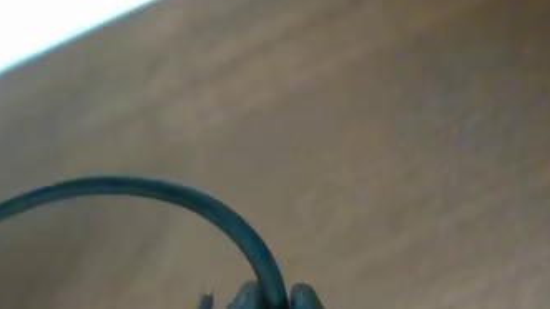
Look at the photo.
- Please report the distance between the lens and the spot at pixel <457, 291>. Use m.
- The camera is 0.321 metres from the spot at pixel <457, 291>.
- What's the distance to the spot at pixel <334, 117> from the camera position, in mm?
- I'd estimate 383 millimetres.
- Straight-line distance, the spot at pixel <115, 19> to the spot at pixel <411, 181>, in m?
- 0.293 metres or so.
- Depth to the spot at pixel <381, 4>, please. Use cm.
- The depth is 41.0 centimetres.
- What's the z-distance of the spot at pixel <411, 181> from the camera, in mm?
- It's 352 millimetres away.
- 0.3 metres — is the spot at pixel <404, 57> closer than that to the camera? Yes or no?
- no
